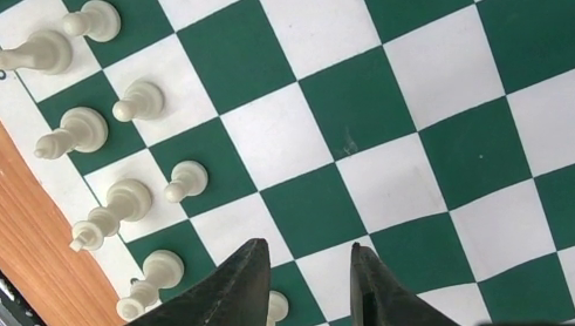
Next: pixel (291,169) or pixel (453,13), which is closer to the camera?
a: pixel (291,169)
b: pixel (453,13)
b: pixel (453,13)
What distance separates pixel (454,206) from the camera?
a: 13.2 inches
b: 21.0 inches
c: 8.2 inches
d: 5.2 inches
c: 8.2 inches
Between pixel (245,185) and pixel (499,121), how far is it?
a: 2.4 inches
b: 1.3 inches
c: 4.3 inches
c: 4.3 inches
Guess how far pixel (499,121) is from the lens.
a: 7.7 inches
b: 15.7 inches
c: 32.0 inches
a: 7.7 inches
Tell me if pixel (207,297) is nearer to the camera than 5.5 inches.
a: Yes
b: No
a: Yes
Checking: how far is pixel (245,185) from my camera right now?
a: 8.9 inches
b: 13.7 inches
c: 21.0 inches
a: 8.9 inches
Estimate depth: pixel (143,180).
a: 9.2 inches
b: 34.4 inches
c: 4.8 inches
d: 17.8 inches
a: 9.2 inches
